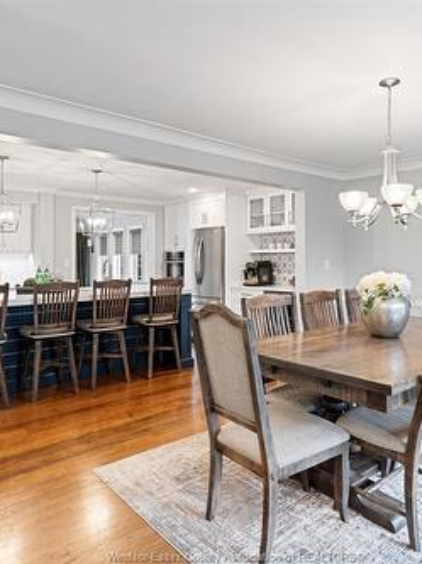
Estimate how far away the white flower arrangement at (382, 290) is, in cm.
287.1
